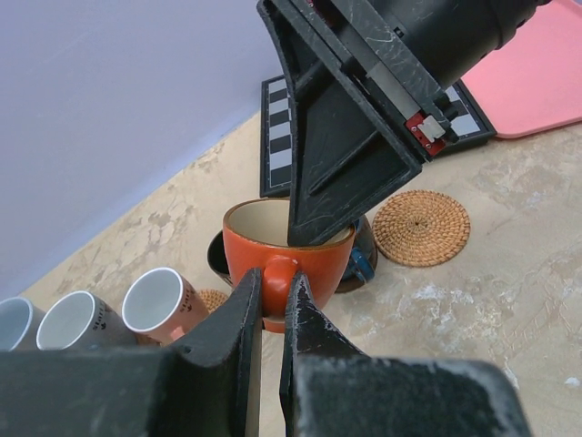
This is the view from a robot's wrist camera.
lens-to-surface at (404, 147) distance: 14.7 centimeters
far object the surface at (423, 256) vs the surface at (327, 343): The surface at (423, 256)
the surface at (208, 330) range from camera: 8.5 centimeters
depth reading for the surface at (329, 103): 16.2 centimeters
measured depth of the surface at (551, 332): 30.7 centimeters
